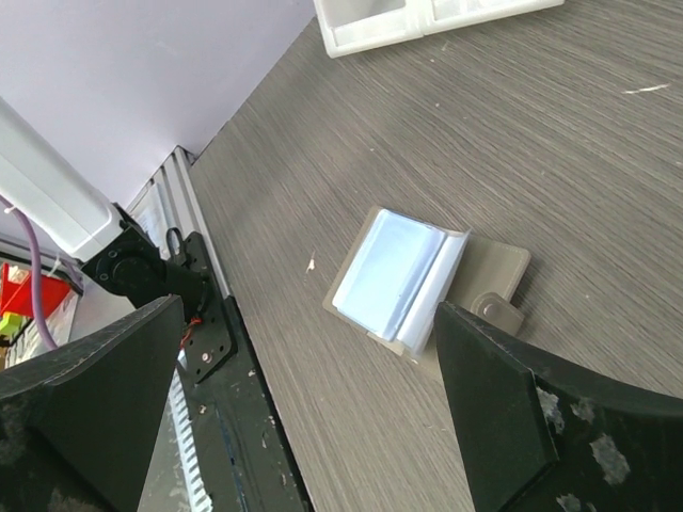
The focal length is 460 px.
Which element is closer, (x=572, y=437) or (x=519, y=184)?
(x=572, y=437)

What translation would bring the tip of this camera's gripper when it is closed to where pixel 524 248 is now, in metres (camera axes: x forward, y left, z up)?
(0.180, -0.139, 0.023)

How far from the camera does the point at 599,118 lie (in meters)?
0.329

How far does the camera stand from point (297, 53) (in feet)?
1.990

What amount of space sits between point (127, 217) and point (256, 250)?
0.456 feet

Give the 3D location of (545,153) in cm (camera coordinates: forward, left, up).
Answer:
(34.5, -14.8, 7.5)

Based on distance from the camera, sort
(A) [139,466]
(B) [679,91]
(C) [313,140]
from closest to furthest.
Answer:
(A) [139,466], (B) [679,91], (C) [313,140]

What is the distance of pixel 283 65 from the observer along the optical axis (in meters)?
0.620

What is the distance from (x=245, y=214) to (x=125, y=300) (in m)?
0.260

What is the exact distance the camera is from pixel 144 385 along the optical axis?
11.6cm

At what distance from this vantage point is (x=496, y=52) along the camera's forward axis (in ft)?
1.331

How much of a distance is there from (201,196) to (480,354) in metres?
0.580

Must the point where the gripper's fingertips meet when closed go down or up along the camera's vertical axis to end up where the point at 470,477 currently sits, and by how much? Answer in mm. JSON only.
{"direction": "down", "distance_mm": 39}

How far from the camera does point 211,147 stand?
0.662 metres

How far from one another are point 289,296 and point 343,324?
77 mm

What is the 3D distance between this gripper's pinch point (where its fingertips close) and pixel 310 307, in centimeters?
28.6

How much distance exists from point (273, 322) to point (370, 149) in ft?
0.643

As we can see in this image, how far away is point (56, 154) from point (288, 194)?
0.751 feet

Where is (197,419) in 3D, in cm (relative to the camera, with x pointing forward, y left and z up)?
(46.8, 14.9, -17.0)

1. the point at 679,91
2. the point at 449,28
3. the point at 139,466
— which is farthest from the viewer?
the point at 449,28

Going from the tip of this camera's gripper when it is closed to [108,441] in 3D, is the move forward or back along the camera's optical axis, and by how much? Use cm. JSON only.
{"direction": "back", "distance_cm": 5.4}

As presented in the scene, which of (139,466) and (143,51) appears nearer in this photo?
(139,466)

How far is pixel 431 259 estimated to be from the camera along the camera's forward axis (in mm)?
363

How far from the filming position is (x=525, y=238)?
1.085 feet

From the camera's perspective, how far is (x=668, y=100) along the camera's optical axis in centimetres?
30.6

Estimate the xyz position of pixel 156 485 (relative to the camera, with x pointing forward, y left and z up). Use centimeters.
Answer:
(47.5, 19.7, -24.4)

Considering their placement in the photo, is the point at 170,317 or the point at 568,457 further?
the point at 170,317
